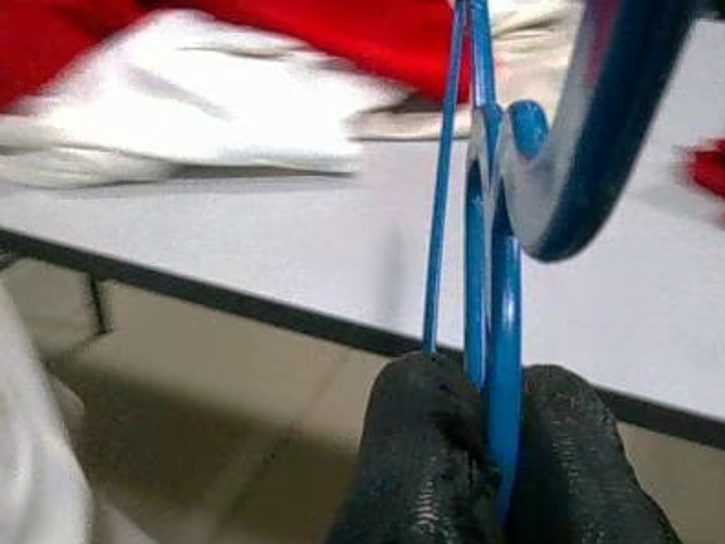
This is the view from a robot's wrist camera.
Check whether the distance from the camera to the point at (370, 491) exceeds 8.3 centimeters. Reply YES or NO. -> NO.
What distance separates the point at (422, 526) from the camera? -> The photo places the point at (422, 526) at a depth of 5.9 centimeters.
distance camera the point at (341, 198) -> The depth of the point at (341, 198) is 39.6 centimeters.
